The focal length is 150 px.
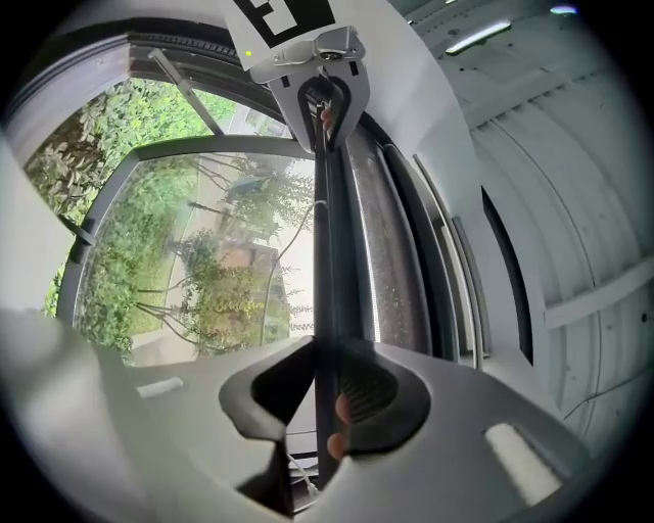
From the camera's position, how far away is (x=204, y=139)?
0.311 meters

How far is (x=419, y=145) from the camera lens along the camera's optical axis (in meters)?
0.383

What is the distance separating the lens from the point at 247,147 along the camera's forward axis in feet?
1.198

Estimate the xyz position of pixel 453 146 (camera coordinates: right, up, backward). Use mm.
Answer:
(423, 383, -358)

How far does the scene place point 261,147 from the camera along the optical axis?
1.225ft

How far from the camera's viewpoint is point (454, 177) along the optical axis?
0.477 m

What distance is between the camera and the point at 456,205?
64.1 cm

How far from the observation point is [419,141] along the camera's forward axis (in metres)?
0.369

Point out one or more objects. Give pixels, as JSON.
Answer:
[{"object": "bar", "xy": [330, 225]}]

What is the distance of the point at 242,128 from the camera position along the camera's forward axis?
0.318m
